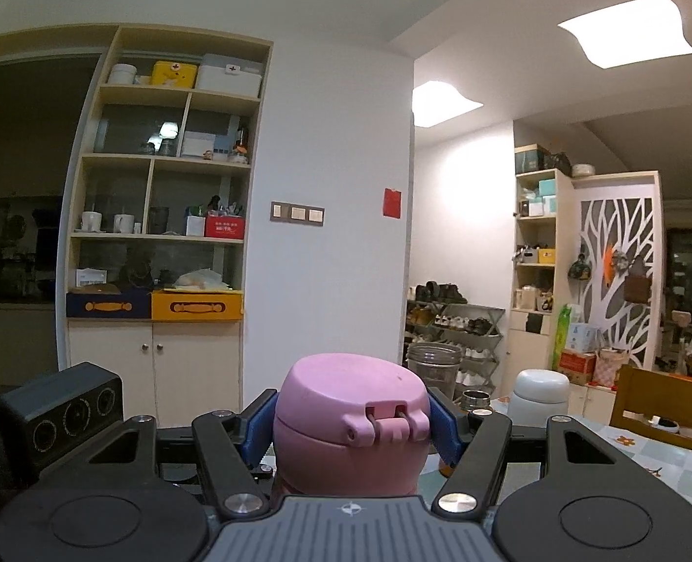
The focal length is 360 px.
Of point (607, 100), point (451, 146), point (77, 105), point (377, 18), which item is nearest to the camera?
point (77, 105)

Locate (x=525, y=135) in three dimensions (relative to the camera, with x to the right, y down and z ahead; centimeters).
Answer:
(172.6, -144.4, 303.8)

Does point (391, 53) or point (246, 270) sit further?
point (391, 53)

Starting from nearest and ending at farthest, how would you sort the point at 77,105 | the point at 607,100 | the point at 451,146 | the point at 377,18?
the point at 77,105 < the point at 377,18 < the point at 607,100 < the point at 451,146

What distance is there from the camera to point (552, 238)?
9.384ft

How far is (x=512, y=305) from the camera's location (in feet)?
9.60

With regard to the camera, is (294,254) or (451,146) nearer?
(294,254)

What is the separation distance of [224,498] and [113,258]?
75.56 inches

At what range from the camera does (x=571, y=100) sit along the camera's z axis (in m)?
2.39

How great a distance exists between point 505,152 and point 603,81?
1.23 meters

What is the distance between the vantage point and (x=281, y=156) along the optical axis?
1.73 m

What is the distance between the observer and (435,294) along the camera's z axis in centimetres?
345.8

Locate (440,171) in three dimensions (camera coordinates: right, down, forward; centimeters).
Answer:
(102.1, -121.1, 376.9)

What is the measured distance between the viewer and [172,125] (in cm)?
167.4

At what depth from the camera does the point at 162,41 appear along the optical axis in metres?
1.47

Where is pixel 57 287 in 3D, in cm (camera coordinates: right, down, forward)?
(-131.6, -0.2, 127.6)

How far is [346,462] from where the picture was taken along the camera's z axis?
3.89 inches

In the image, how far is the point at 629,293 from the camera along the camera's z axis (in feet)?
7.24

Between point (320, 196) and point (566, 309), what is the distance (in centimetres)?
217.5

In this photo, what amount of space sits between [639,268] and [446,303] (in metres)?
1.84

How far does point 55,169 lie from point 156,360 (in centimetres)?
137.3

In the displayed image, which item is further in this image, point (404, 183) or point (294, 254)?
point (404, 183)

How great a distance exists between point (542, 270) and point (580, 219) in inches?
23.33
